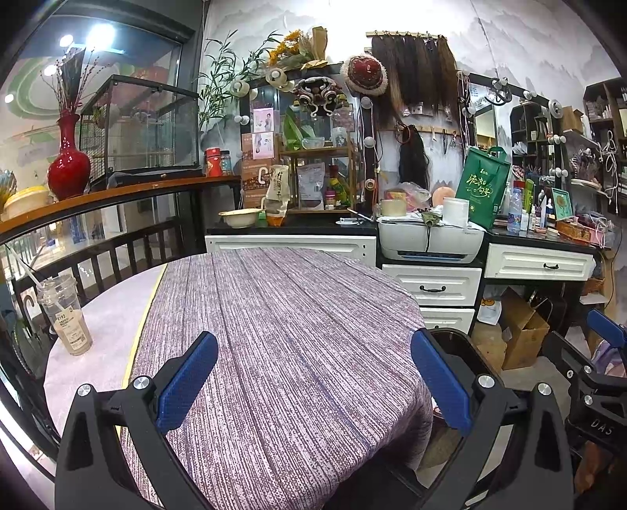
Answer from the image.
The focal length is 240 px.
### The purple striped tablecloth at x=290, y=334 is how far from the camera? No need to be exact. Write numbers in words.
fourteen inches

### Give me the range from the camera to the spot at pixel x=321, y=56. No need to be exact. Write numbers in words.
thirty-eight inches

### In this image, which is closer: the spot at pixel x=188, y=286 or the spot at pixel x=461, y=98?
the spot at pixel x=188, y=286

